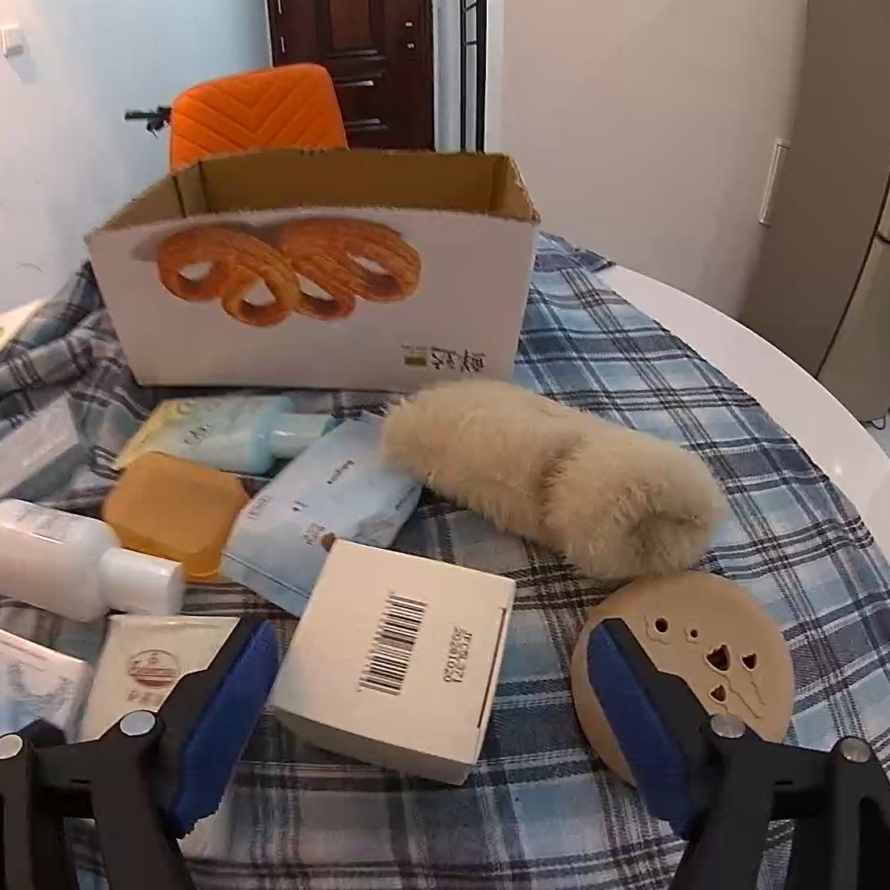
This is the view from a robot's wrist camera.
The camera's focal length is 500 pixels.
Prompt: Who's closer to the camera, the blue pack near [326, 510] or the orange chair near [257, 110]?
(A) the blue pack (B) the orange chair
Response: A

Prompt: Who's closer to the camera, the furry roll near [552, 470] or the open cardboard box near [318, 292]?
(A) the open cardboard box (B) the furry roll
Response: B

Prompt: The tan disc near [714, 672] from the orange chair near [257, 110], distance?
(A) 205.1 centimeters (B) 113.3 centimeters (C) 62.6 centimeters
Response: B

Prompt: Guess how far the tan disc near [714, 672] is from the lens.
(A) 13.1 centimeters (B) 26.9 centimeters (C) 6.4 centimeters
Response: A

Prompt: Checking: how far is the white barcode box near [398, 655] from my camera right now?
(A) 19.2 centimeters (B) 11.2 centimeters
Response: B

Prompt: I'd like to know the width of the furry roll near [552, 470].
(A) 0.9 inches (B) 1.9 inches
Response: B

